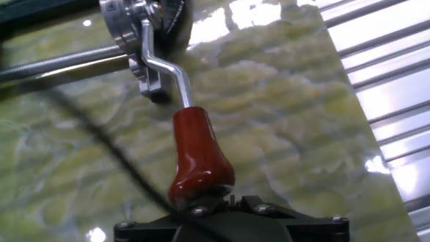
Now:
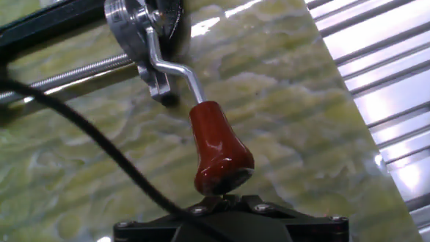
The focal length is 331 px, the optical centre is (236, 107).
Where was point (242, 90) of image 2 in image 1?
[240, 79]
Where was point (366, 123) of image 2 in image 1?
[367, 118]
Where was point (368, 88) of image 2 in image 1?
[371, 83]
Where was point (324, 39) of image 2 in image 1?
[329, 29]
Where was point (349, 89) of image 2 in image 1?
[352, 82]
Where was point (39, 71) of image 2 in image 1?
[34, 51]
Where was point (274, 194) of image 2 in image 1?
[268, 188]
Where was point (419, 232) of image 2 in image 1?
[417, 234]
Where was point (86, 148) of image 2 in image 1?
[76, 131]
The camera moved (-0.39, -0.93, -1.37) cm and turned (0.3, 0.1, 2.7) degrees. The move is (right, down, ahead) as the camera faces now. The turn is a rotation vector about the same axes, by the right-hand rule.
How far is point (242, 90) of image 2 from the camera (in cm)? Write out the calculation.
In image 1: (240, 79)
Lens distortion: small
Corrected for the turn = (240, 79) rotated by (-0.3, -0.1, -2.7) degrees = (238, 81)
Parallax in y = 81 - 90 = -9 px, too small to triangulate
Depth by eye ≈ 37.9 cm
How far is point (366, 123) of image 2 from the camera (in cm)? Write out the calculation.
In image 1: (367, 118)
Lens distortion: small
Corrected for the turn = (367, 118) rotated by (-0.3, -0.1, -2.7) degrees = (367, 114)
Parallax in y = 114 - 123 = -9 px, too small to triangulate
Depth by eye ≈ 34.2 cm
